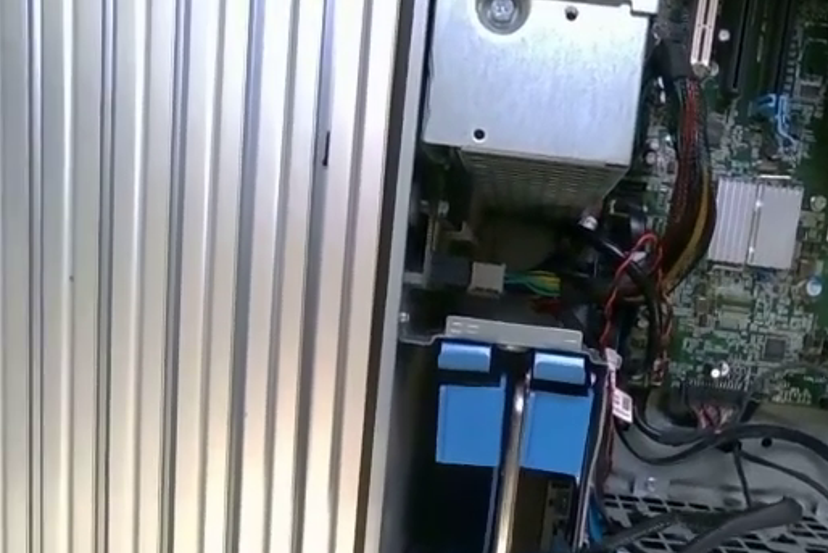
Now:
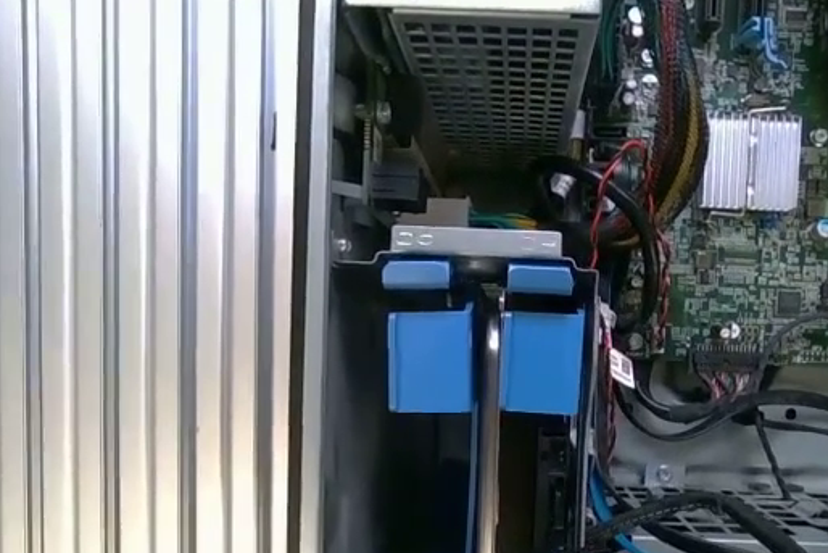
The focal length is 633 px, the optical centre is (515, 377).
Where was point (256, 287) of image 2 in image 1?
[304, 293]
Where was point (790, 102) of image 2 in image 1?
[795, 170]
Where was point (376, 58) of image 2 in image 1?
[439, 161]
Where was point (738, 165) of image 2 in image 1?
[743, 225]
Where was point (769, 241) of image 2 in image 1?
[763, 293]
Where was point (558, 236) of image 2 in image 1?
[579, 333]
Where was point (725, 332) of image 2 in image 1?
[716, 372]
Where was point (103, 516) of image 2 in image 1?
[161, 483]
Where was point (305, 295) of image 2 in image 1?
[377, 375]
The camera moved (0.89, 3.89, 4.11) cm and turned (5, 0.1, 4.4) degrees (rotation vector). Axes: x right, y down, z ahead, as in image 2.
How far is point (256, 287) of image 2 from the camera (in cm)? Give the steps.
In image 1: (304, 293)
Lens distortion: small
Without the rotation = (304, 293) rotated by (-5, -0.1, -4.4) degrees = (300, 365)
Shift in y = 365 - 287 = 78 px
Pixels from centre = 365 - 377 = -12 px
Depth = (focal length * move down - pixels from centre * move ahead) / shift = (633 * 3.89 - (-12) * 4.11) / 78 = (2462.37 - (-49.32)) / 78 = 2511.69 / 78 = 32.2 cm
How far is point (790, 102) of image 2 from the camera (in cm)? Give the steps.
In image 1: (795, 170)
Lens distortion: small
Without the rotation = (795, 170) rotated by (-5, -0.1, -4.4) degrees = (772, 210)
Shift in y = 210 - 102 = 108 px
Pixels from centre = 210 - 377 = -167 px
Depth = (focal length * move down - pixels from centre * move ahead) / shift = (633 * 3.89 - (-167) * 4.11) / 108 = (2462.37 - (-686.37)) / 108 = 3148.74 / 108 = 29.2 cm
